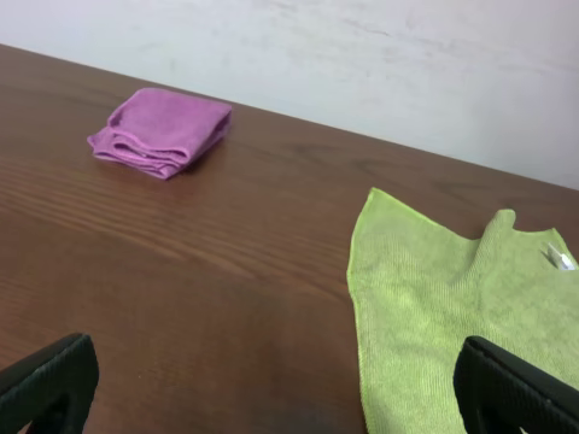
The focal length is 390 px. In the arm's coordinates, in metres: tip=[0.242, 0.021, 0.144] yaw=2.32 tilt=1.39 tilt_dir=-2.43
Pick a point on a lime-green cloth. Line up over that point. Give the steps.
Lime-green cloth: pixel (443, 287)
Going straight down, the gripper lands: below the picture
Offset right in the picture ≈ 0.195 m
Offset up in the picture ≈ 0.200 m
Picture right, in the arm's axes = (cos(yaw), sin(yaw)) = (cos(2.32), sin(2.32)) = (-0.681, 0.732)
Picture up, in the arm's axes = (-sin(yaw), cos(yaw)) = (-0.732, -0.681)
Move = offset right × picture right + offset up × picture up = 0.195 × (-0.681, 0.732) + 0.200 × (-0.732, -0.681) = (-0.279, 0.007) m
New position = tip + move = (0.242, 0.021) + (-0.279, 0.007) = (-0.037, 0.028) m
Length of the move = √((-0.279)² + 0.007²) = 0.279 m
Lined up already (within 0.02 m)? 0.279 ≥ 0.02, so no
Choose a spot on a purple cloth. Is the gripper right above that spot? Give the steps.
Purple cloth: pixel (167, 124)
Going straight down, the gripper lands: below the picture
Offset right in the picture ≈ -0.099 m
Offset up in the picture ≈ 0.361 m
Picture right, in the arm's axes = (cos(yaw), sin(yaw)) = (cos(2.32), sin(2.32)) = (-0.681, 0.732)
Picture up, in the arm's axes = (-sin(yaw), cos(yaw)) = (-0.732, -0.681)
Move = offset right × picture right + offset up × picture up = -0.099 × (-0.681, 0.732) + 0.361 × (-0.732, -0.681) = (-0.197, -0.318) m
New position = tip + move = (0.242, 0.021) + (-0.197, -0.318) = (0.045, -0.297) m
Length of the move = √((-0.197)² + (-0.318)²) = 0.374 m
Lined up (within 0.02 m)? 0.374 ≥ 0.02, so no
